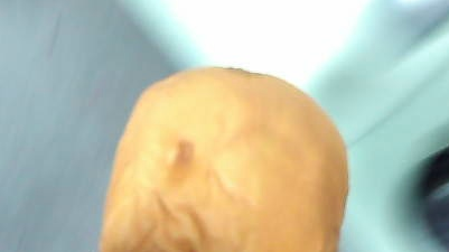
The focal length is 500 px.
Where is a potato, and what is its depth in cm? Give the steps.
Position in the image: (224, 243)
Opposite edges: (101, 237), (337, 244)
Apparent span = √((337 - 101)² + (244 - 237)²) = 236 px
Physical span ≈ 4.3 cm
Distance = focal length × physical span / apparent span = 500 × 4.3 / 236 = 9.1 cm
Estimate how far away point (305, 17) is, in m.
0.190
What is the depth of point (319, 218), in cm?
8.7
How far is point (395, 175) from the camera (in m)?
0.208
